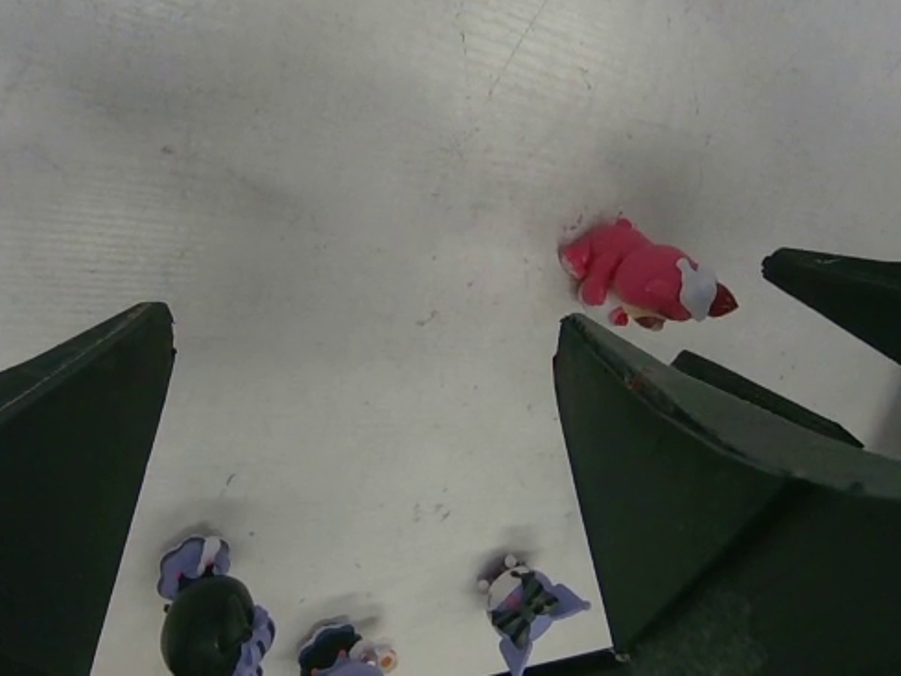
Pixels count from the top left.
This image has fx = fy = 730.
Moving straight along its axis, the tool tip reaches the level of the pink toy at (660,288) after 8 cm.
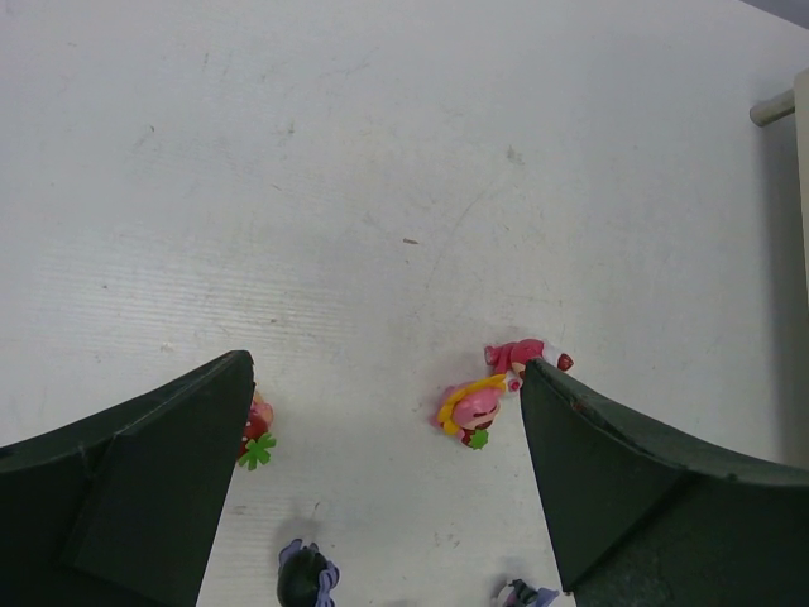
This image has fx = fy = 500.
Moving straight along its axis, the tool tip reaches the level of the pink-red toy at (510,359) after 13 cm.
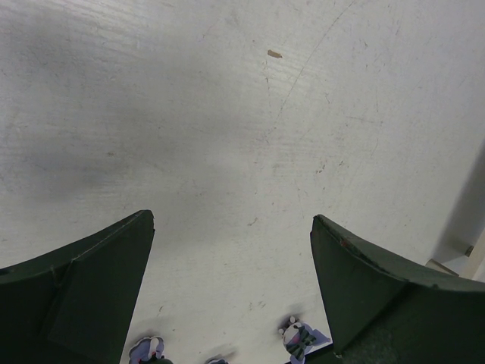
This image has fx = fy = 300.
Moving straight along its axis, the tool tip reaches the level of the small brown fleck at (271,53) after 11 cm.
